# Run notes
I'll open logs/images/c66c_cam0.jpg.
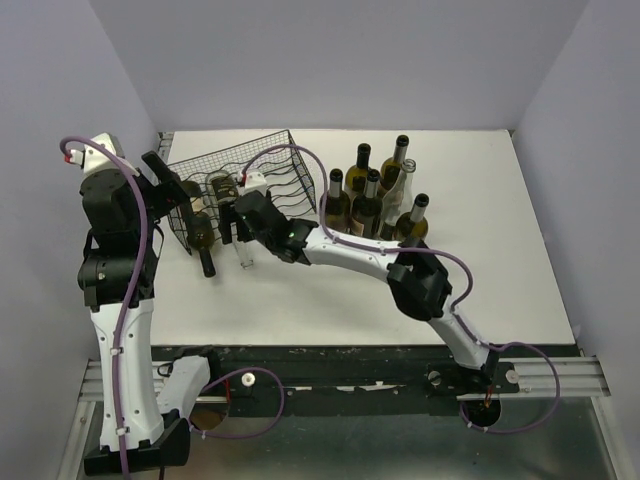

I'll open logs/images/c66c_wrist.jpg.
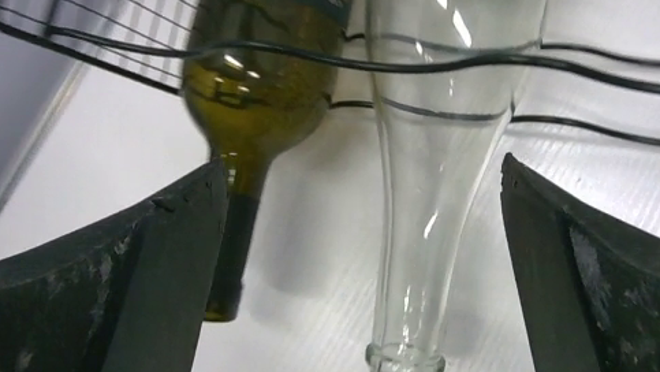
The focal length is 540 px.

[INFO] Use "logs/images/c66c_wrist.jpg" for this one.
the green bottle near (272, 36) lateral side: left
